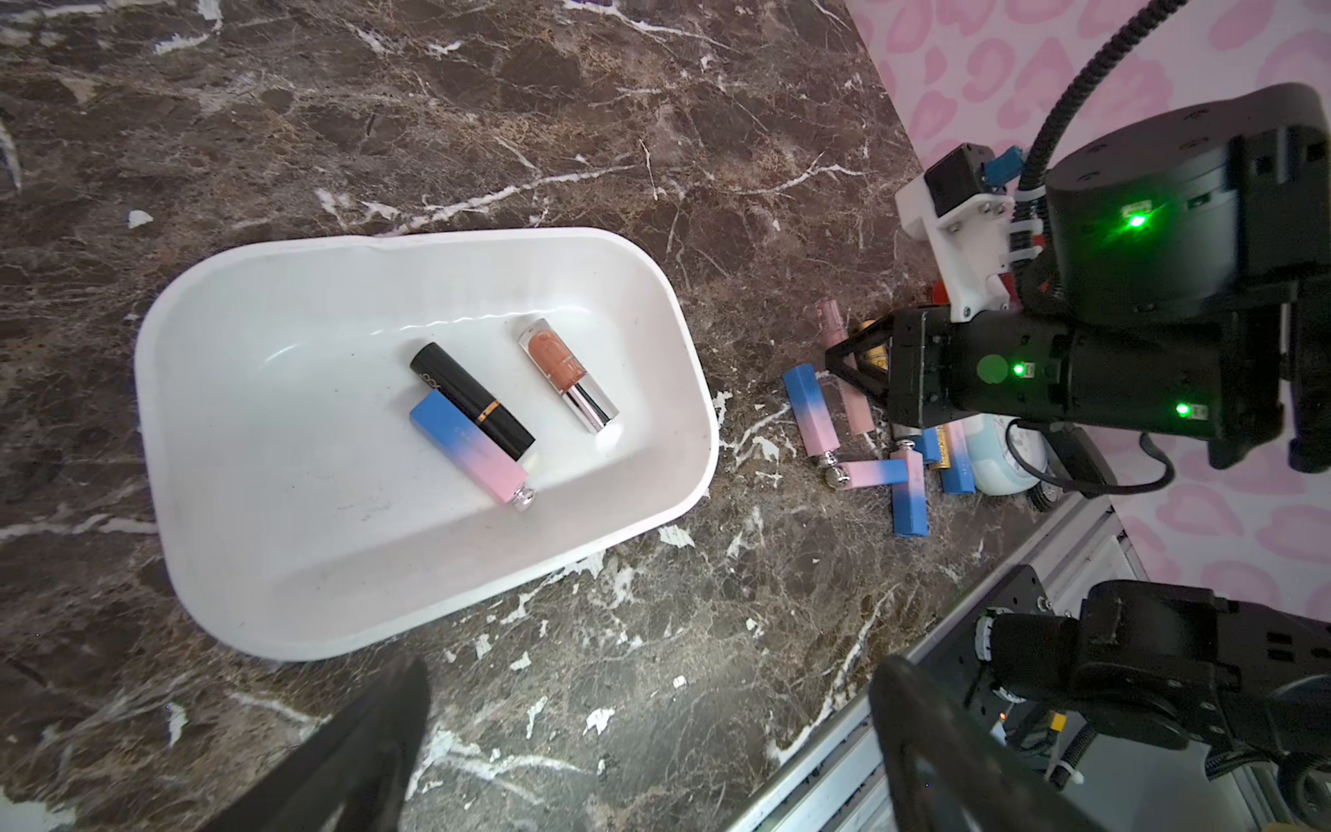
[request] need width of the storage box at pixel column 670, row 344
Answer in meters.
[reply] 0.166
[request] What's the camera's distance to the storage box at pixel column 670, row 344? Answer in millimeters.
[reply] 293
